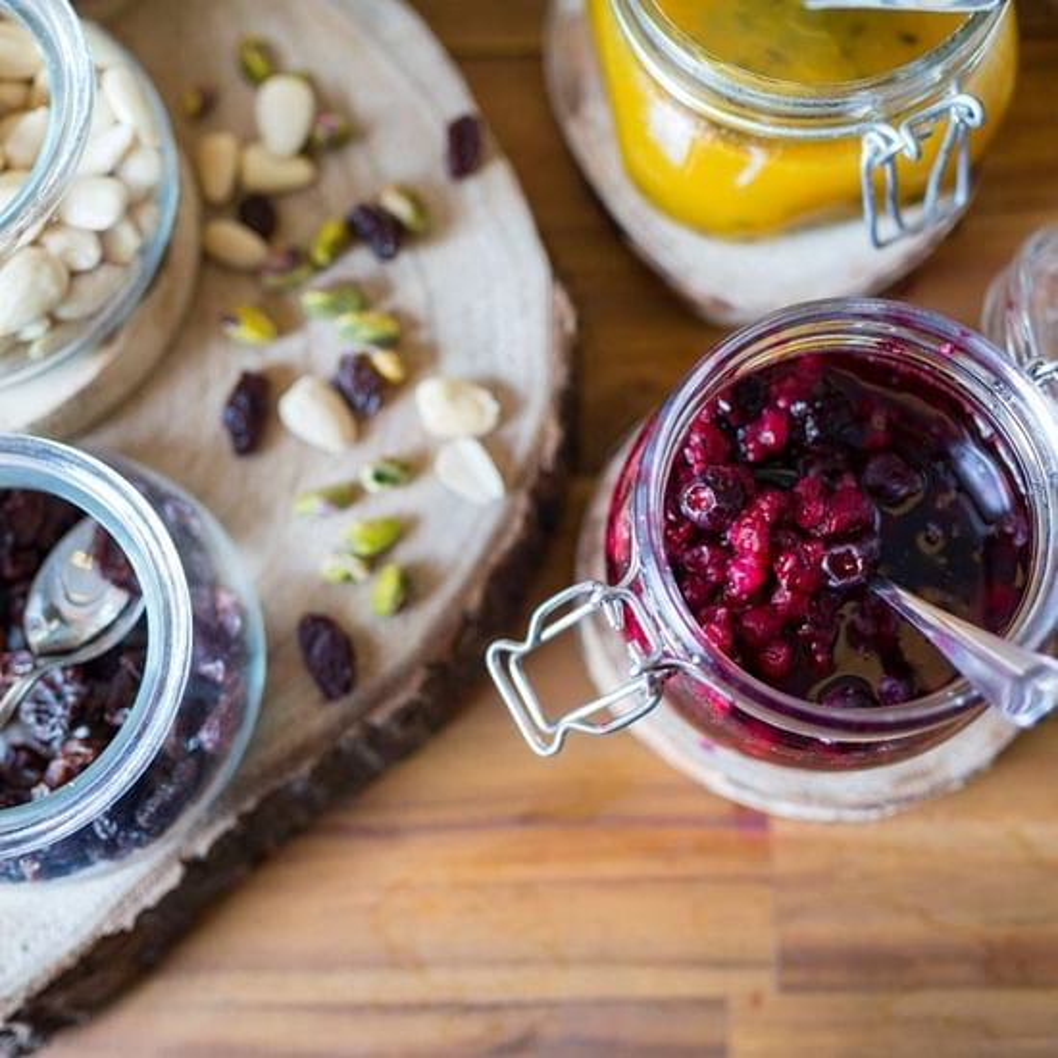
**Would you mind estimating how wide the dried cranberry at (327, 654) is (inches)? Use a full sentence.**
The real width of the dried cranberry at (327, 654) is roughly 0.4 inches.

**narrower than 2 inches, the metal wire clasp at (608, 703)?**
yes

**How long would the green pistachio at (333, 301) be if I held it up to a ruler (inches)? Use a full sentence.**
The physical length of the green pistachio at (333, 301) comes to roughly 0.5 inches.

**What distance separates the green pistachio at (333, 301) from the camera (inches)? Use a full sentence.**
The distance between the lens and the green pistachio at (333, 301) is 20.6 inches.

